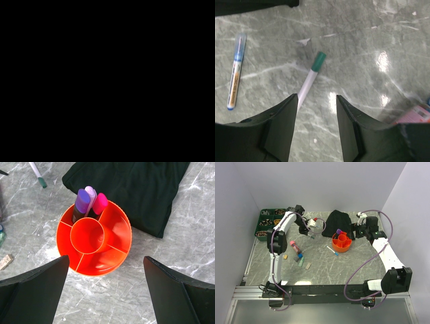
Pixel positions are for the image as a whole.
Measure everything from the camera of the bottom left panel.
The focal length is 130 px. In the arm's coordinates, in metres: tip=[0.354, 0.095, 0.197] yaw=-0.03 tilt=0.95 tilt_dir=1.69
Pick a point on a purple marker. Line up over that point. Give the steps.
Purple marker: pixel (80, 204)
Going straight down, the gripper lands at: (122, 254)
Gap right in the picture ≈ -0.051 m
Gap up in the picture ≈ 0.081 m
Picture right, in the arm's axes = (cos(yaw), sin(yaw)) = (cos(-0.03), sin(-0.03)) = (1.000, -0.030)
Picture up, in the arm's axes = (-sin(yaw), cos(yaw)) = (0.030, 1.000)
Move = gap right × picture right + gap up × picture up = -0.051 × (1.000, -0.030) + 0.081 × (0.030, 1.000) = (-0.049, 0.083) m
Goal = tip + move = (0.354, 0.095) + (-0.049, 0.083) = (0.305, 0.178) m
Length of the move = √((-0.049)² + 0.083²) = 0.096 m
Already lined up (within 0.02 m)? 0.096 ≥ 0.02, so no
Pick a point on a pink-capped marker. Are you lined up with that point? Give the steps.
Pink-capped marker: pixel (100, 202)
Going straight down, the gripper lands at: (122, 254)
Gap right in the picture ≈ -0.028 m
Gap up in the picture ≈ 0.091 m
Picture right, in the arm's axes = (cos(yaw), sin(yaw)) = (cos(-0.03), sin(-0.03)) = (1.000, -0.030)
Picture up, in the arm's axes = (-sin(yaw), cos(yaw)) = (0.030, 1.000)
Move = gap right × picture right + gap up × picture up = -0.028 × (1.000, -0.030) + 0.091 × (0.030, 1.000) = (-0.025, 0.092) m
Goal = tip + move = (0.354, 0.095) + (-0.025, 0.092) = (0.329, 0.187) m
Length of the move = √((-0.025)² + 0.092²) = 0.095 m
Lined up (within 0.02 m)? 0.095 ≥ 0.02, so no
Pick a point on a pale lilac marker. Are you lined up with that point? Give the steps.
Pale lilac marker: pixel (90, 194)
Going straight down, the gripper lands at: (122, 254)
Gap right in the picture ≈ -0.038 m
Gap up in the picture ≈ 0.099 m
Picture right, in the arm's axes = (cos(yaw), sin(yaw)) = (cos(-0.03), sin(-0.03)) = (1.000, -0.030)
Picture up, in the arm's axes = (-sin(yaw), cos(yaw)) = (0.030, 1.000)
Move = gap right × picture right + gap up × picture up = -0.038 × (1.000, -0.030) + 0.099 × (0.030, 1.000) = (-0.035, 0.100) m
Goal = tip + move = (0.354, 0.095) + (-0.035, 0.100) = (0.319, 0.195) m
Length of the move = √((-0.035)² + 0.100²) = 0.106 m
Lined up (within 0.02 m)? 0.106 ≥ 0.02, so no
